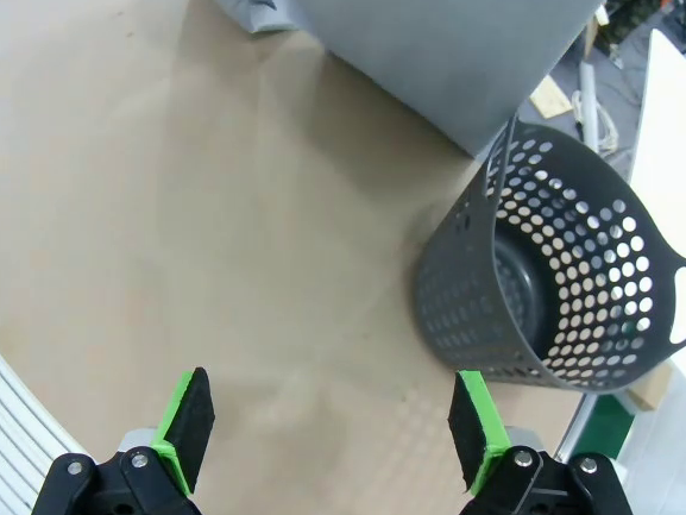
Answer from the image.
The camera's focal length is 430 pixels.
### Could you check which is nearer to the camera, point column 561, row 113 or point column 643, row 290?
It's point column 643, row 290.

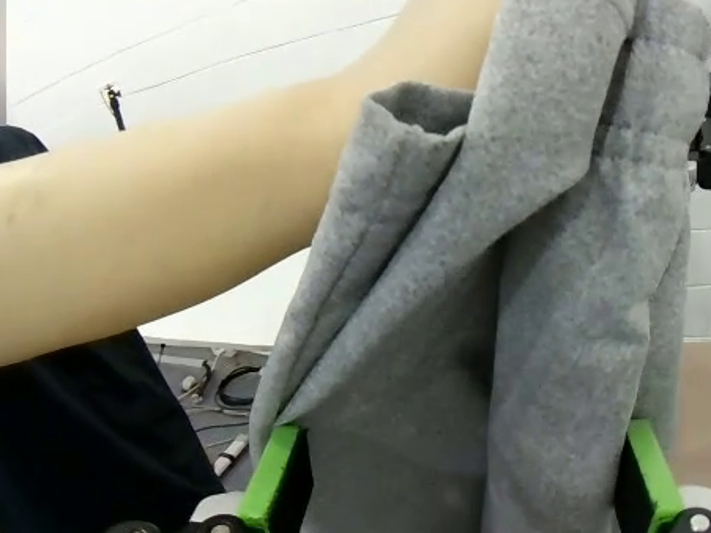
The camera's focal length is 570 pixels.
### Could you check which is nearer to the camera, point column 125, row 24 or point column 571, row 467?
It's point column 571, row 467.

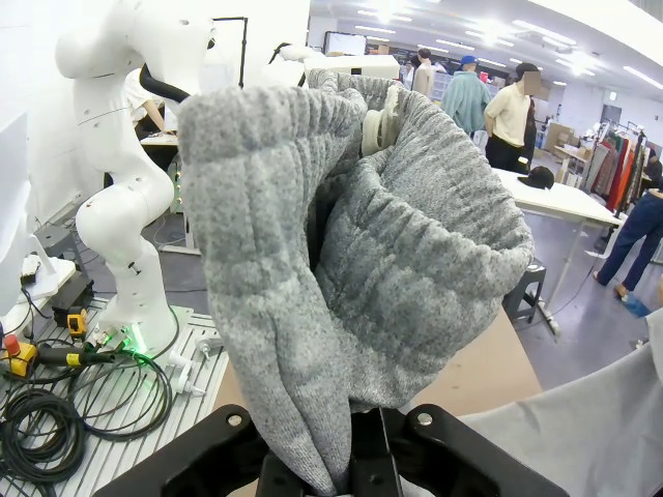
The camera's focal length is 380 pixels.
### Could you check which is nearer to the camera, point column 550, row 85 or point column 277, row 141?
It's point column 277, row 141.

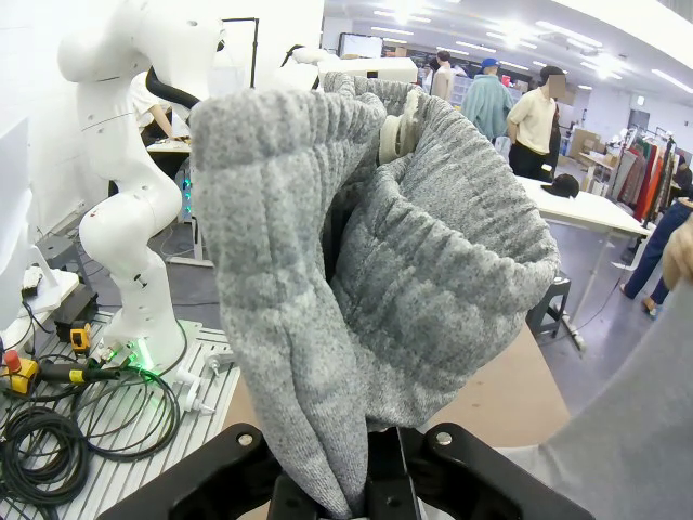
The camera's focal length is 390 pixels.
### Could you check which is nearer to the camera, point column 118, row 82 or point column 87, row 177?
It's point column 118, row 82.

